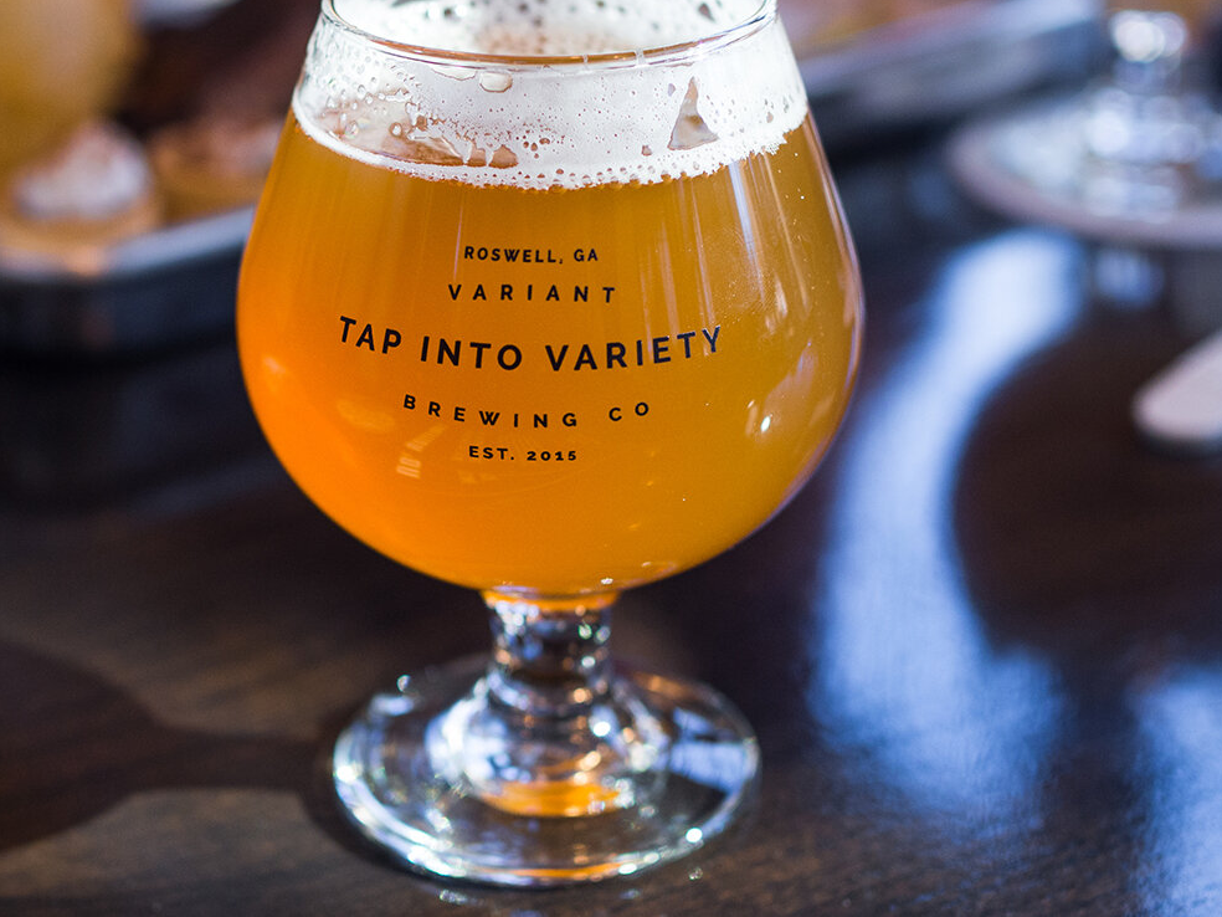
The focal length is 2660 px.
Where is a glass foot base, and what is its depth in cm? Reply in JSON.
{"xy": [537, 845], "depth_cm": 40.9}
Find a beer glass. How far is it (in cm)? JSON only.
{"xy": [552, 363], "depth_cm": 37.6}
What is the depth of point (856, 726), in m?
0.432
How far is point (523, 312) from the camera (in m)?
0.375
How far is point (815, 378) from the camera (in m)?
0.397
